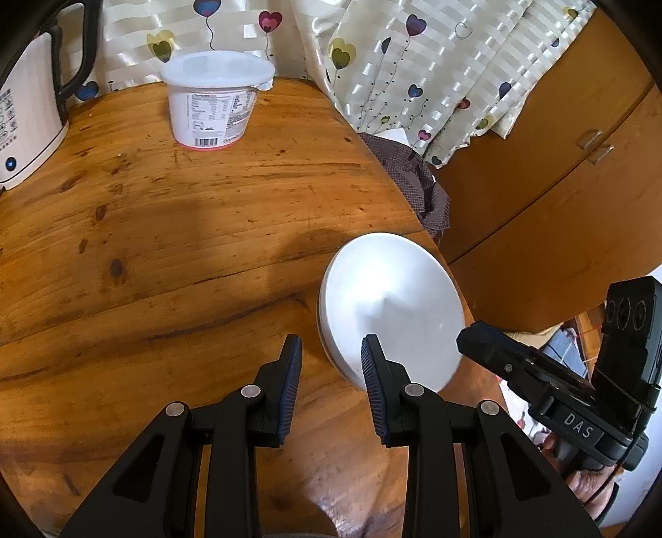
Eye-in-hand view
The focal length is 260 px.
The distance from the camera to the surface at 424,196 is 65.3 cm.
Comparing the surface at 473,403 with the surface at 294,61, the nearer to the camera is the surface at 473,403.
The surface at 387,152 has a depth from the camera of 59.4 cm.
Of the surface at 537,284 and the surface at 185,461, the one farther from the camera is the surface at 537,284.
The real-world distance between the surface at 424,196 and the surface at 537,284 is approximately 50.8 cm.
